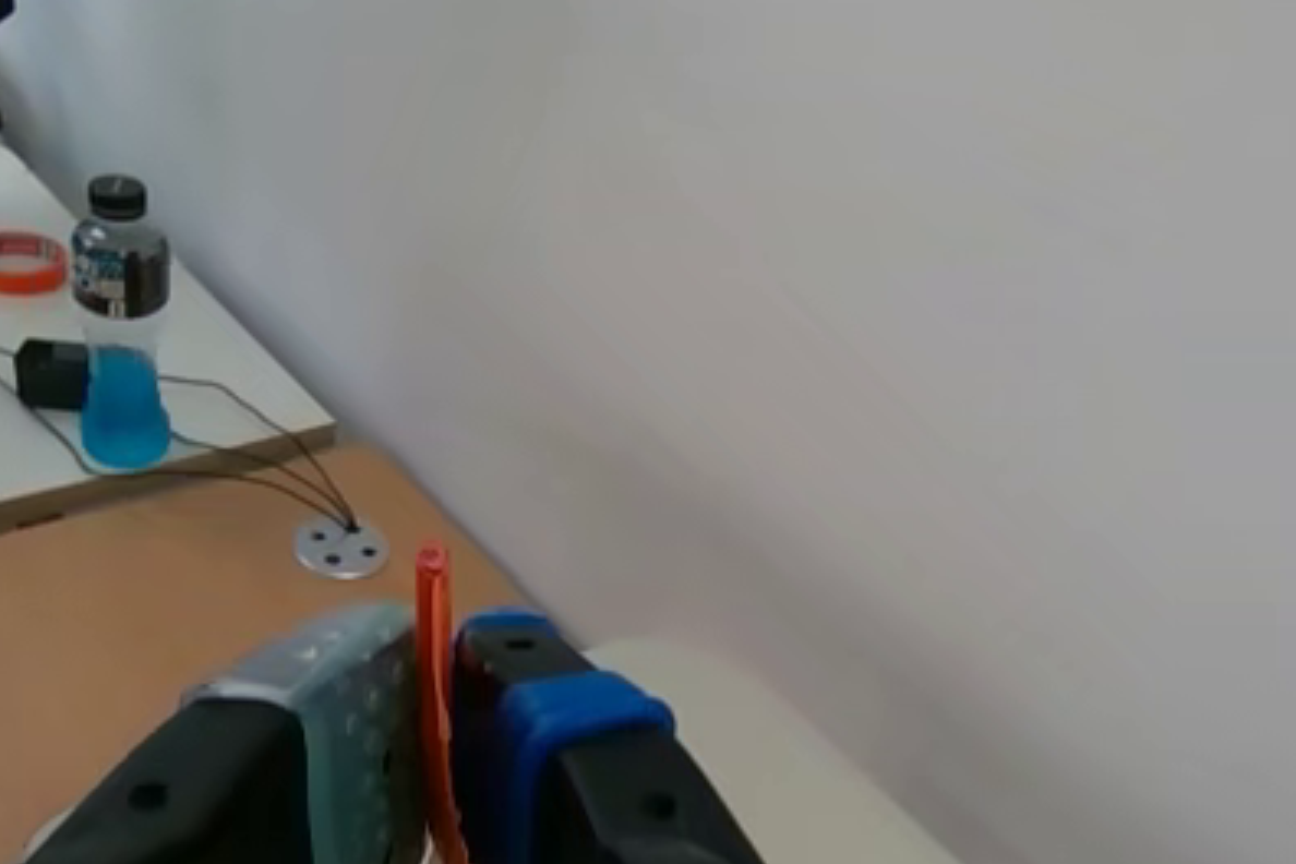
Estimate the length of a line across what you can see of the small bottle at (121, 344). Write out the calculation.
Actual span ≈ 22.3 cm
Edge pixels: (121, 178), (121, 466)
Span in the image = 466 - 178 = 288 px
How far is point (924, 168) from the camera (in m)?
0.621
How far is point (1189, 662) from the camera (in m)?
0.596
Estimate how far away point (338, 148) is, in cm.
100.7
